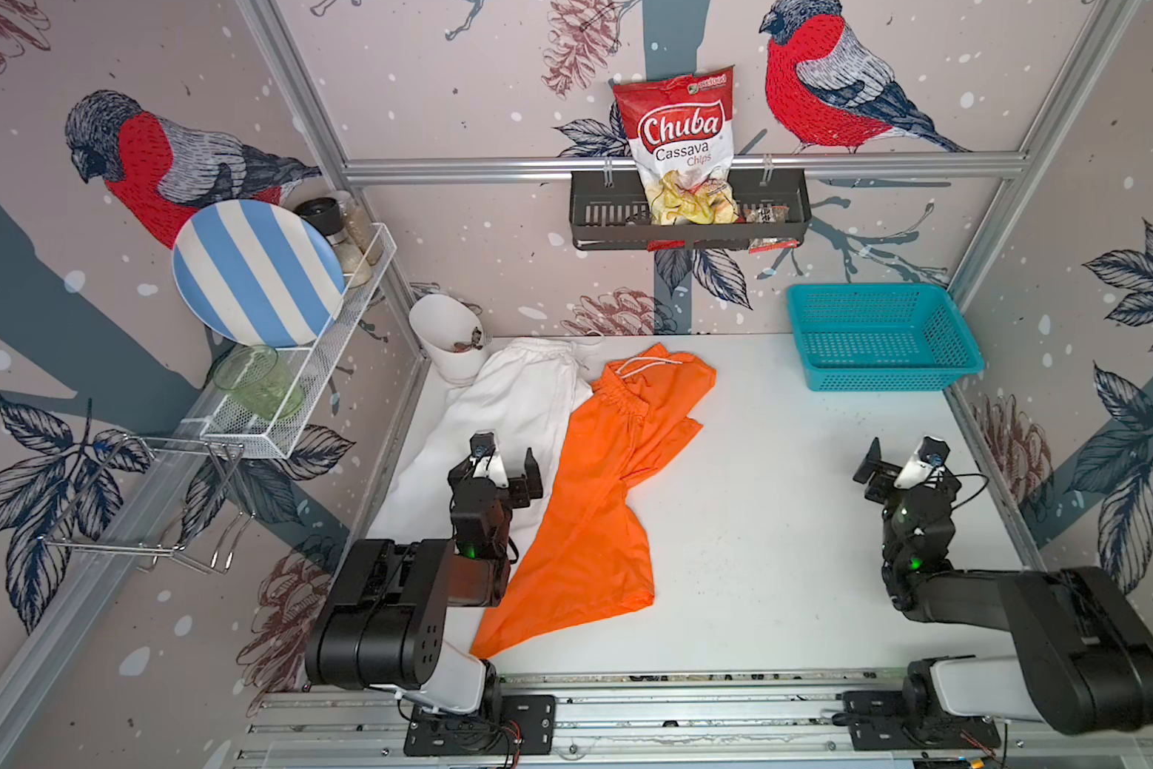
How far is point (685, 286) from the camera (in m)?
1.21
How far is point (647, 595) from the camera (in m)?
0.86
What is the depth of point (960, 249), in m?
1.12
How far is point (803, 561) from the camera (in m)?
0.91
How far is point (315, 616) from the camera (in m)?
0.90
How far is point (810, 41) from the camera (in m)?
0.83
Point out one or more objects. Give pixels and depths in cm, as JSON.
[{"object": "teal plastic basket", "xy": [850, 337], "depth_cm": 123.5}, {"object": "green glass bowl", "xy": [254, 375], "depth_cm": 70.4}, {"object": "red Chuba chips bag", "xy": [678, 129], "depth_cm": 81.0}, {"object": "white ceramic cup", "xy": [453, 336], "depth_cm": 116.5}, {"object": "blue white striped plate", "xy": [257, 272], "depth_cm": 73.5}, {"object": "small snack packet", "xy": [755, 213], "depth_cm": 92.4}]
